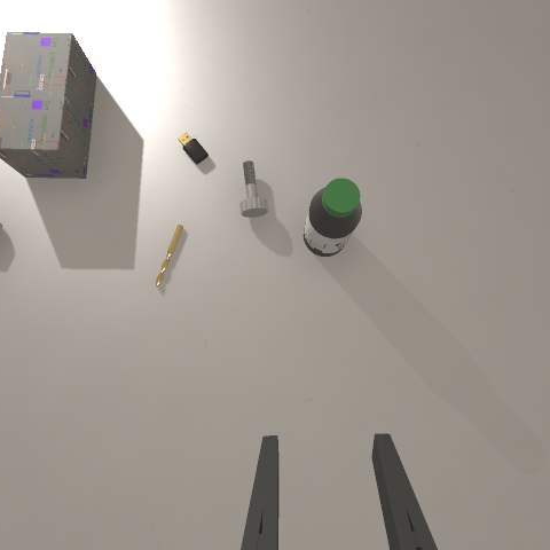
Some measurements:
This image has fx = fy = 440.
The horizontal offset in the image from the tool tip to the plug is 10.9 centimeters to the left.
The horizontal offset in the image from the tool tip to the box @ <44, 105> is 24.1 centimeters to the left.
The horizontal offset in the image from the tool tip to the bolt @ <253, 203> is 4.2 centimeters to the left.
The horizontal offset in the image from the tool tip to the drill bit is 13.0 centimeters to the left.
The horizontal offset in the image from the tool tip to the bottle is 3.0 centimeters to the right.
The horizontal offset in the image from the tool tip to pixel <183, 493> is 10.7 centimeters to the left.
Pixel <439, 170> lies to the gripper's right.
